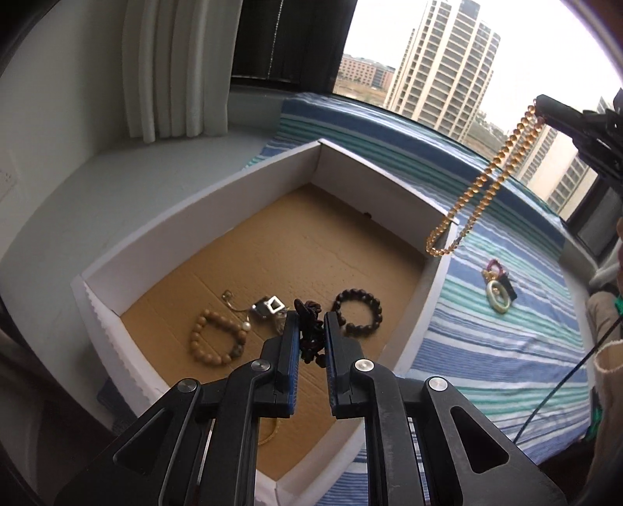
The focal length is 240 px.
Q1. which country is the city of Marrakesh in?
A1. Marrakesh is in Morocco.

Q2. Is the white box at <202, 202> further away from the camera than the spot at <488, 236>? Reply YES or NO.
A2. NO

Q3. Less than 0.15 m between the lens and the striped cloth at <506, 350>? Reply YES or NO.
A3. NO

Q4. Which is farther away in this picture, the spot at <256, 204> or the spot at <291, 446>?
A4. the spot at <256, 204>

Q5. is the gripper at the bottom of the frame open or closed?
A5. Slightly open

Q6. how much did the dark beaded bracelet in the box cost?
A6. I can't tell what the bracelet cost from a photo.

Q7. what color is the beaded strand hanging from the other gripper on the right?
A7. The hanging strand of beads is gold.

